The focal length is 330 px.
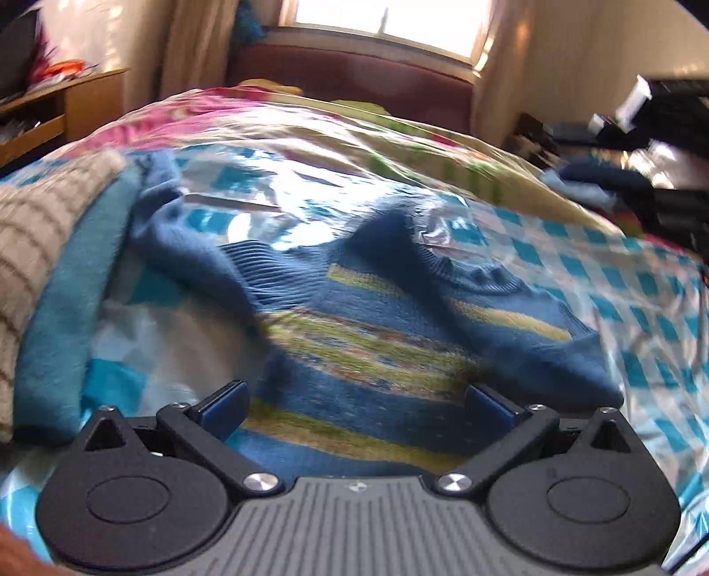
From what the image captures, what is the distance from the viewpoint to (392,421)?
0.210 m

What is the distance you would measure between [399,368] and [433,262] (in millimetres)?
146

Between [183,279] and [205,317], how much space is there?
0.042m

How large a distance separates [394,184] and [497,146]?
1647 mm

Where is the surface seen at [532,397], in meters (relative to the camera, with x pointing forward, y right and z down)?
(0.234, 0.142, 0.073)

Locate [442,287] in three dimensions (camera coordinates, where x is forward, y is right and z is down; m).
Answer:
(0.323, 0.085, -0.020)

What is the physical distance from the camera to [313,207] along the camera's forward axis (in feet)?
1.338

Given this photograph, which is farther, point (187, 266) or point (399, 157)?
point (399, 157)

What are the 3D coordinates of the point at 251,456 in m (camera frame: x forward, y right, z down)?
(0.163, -0.058, 0.082)

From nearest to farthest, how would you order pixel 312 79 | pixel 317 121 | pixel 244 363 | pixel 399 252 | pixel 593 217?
pixel 244 363
pixel 399 252
pixel 593 217
pixel 317 121
pixel 312 79

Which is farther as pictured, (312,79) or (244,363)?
(312,79)

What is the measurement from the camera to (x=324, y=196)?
0.438 meters

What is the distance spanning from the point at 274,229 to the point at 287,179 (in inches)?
5.39

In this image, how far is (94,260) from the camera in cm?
19.5

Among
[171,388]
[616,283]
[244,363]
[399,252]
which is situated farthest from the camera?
[616,283]

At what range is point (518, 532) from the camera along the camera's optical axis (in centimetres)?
4.2

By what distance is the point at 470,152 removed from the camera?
89.6 centimetres

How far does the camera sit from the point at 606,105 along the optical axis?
1.277 meters

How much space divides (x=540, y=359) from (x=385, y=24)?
2.405 m

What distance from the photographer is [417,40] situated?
1.682 meters

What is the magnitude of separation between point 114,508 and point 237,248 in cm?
25.2

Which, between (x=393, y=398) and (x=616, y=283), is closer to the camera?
(x=393, y=398)

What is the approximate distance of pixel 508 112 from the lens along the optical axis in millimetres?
1614
